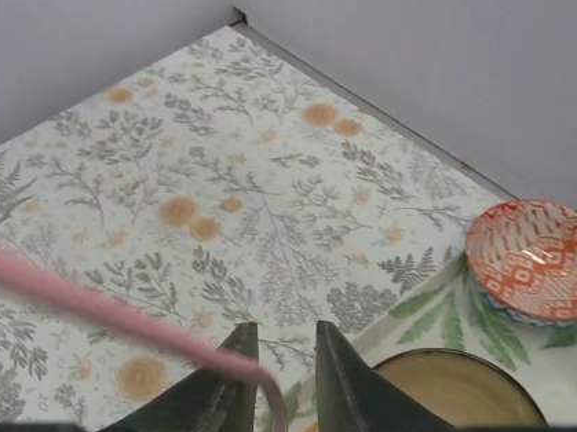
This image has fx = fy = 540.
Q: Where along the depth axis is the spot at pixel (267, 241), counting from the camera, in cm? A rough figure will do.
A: 52 cm or so.
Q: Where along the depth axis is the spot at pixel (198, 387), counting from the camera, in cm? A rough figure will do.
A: 9 cm or so.
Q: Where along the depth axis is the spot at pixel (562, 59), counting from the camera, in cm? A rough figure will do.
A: 44 cm or so.
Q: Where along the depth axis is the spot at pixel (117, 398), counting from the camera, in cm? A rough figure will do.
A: 43 cm or so.
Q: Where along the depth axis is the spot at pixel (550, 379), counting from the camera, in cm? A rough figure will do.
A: 40 cm or so.
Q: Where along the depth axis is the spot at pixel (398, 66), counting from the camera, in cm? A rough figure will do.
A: 60 cm or so.
